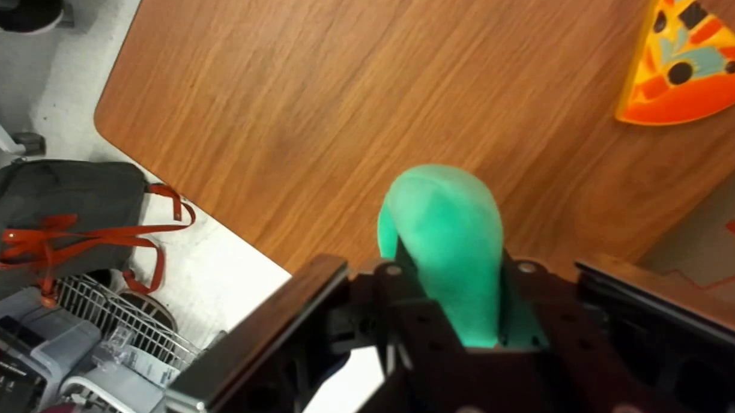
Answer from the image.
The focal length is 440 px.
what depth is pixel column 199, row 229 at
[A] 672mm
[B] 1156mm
B

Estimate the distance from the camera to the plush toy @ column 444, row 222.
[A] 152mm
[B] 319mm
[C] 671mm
A

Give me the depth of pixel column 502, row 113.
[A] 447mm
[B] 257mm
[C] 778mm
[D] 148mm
B

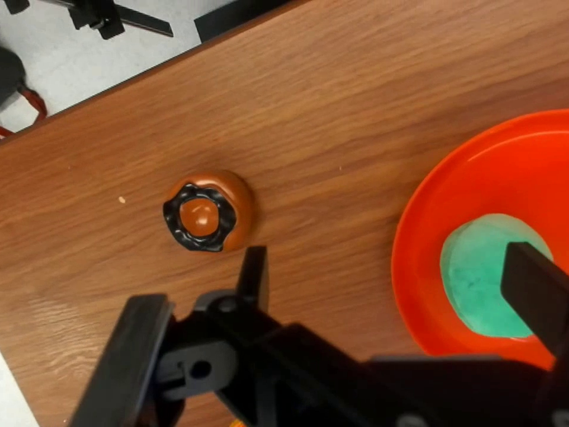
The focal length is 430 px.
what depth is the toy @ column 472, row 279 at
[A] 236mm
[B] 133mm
A

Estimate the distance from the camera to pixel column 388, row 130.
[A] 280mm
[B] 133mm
A

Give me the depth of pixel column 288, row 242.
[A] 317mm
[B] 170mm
A

